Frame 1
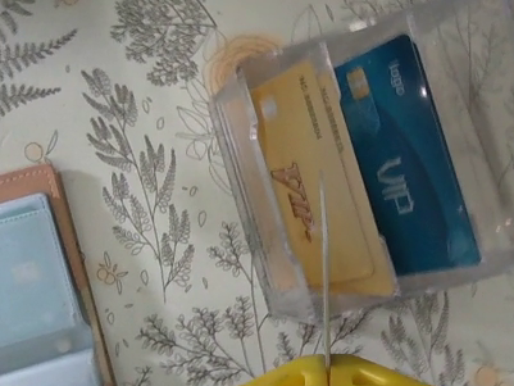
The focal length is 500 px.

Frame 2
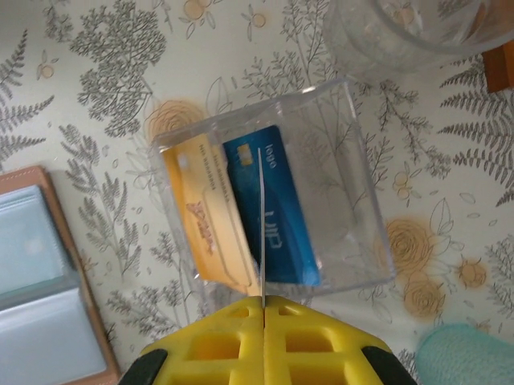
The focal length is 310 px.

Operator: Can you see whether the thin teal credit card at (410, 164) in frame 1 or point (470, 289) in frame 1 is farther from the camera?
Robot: point (470, 289) in frame 1
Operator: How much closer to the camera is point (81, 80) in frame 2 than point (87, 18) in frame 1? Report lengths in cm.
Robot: 4.0
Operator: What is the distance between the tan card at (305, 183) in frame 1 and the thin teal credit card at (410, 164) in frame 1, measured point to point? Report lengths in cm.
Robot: 4.2
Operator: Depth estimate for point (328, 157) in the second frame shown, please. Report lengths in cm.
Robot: 21.1
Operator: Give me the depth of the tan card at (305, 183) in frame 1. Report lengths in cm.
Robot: 19.9
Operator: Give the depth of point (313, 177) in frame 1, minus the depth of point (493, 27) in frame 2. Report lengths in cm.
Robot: 6.0
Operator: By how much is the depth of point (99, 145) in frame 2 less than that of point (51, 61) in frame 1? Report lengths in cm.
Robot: 3.6
